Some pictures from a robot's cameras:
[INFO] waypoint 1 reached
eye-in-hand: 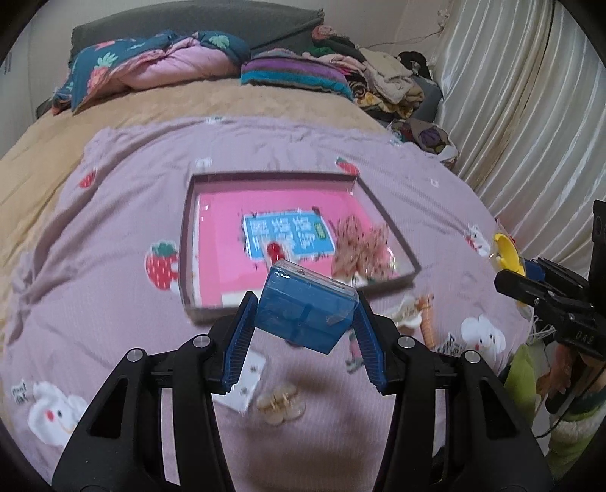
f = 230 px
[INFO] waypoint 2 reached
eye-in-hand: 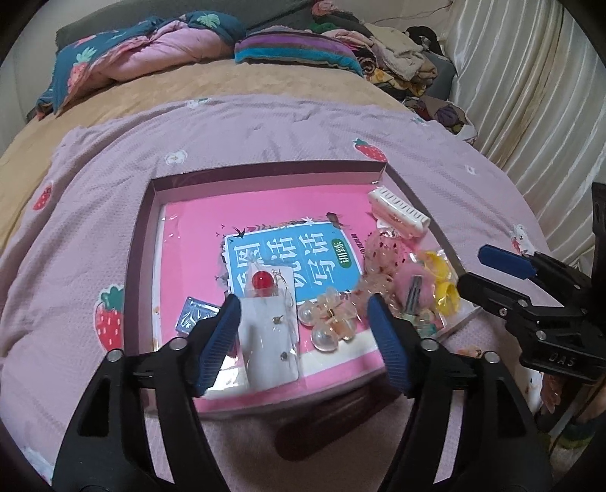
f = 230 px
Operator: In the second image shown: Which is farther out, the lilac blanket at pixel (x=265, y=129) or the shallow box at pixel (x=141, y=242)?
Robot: the lilac blanket
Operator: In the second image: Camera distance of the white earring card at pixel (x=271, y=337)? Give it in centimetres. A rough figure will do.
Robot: 15 cm
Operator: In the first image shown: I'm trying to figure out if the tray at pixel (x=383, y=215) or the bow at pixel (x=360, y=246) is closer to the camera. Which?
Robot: the bow
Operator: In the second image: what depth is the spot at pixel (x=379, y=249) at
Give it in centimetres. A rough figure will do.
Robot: 20 cm
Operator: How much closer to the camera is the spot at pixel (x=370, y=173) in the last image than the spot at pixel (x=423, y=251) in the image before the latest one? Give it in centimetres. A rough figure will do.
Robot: 7 cm
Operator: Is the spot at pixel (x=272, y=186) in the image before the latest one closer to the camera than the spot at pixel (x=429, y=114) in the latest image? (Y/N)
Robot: Y
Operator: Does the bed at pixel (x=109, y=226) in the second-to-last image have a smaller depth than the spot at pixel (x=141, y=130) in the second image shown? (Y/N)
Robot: Y
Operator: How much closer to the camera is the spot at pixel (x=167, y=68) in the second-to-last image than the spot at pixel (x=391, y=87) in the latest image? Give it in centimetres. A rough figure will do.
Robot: 57 cm
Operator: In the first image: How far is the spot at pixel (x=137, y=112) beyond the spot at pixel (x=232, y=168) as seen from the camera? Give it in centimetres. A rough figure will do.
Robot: 17 cm
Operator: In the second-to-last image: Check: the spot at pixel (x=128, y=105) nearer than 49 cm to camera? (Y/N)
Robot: N
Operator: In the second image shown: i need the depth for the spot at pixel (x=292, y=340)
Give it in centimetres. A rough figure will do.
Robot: 16 cm
